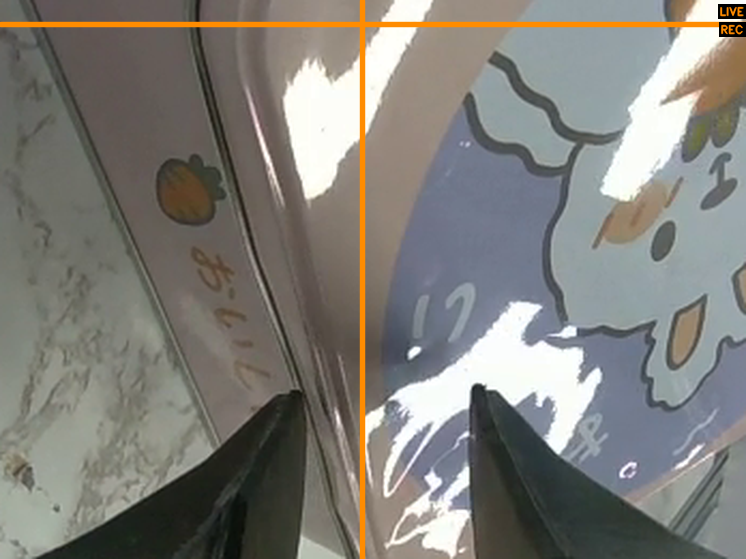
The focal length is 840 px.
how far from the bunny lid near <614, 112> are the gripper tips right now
Around 6.5 cm.

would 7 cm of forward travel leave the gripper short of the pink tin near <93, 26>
Nope.

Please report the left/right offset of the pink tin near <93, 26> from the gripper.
Left by 4.5 cm.

